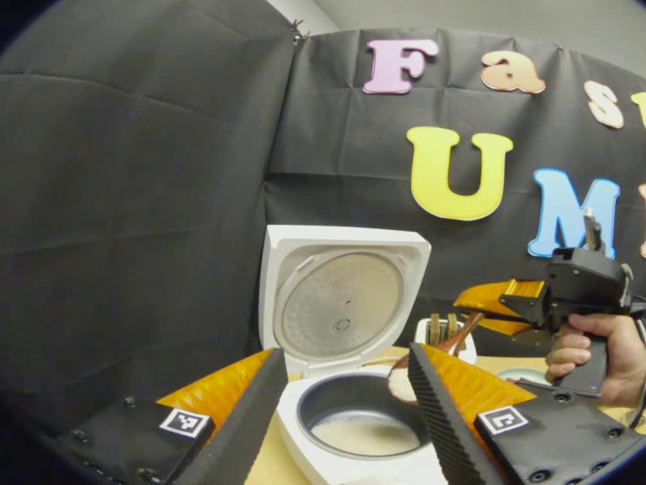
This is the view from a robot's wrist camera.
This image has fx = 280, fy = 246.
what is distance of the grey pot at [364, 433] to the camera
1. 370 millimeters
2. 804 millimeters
1
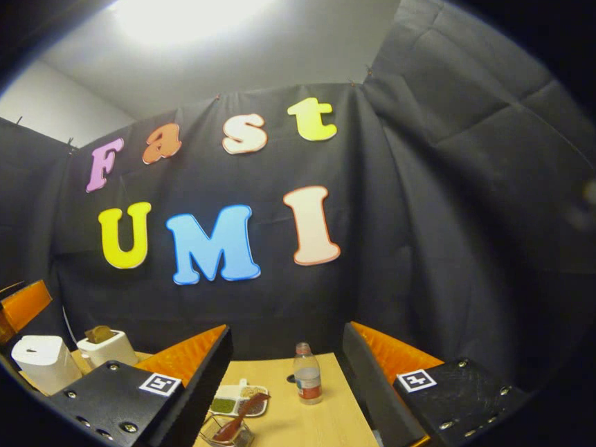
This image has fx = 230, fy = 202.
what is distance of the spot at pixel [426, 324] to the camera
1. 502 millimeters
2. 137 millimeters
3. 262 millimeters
1
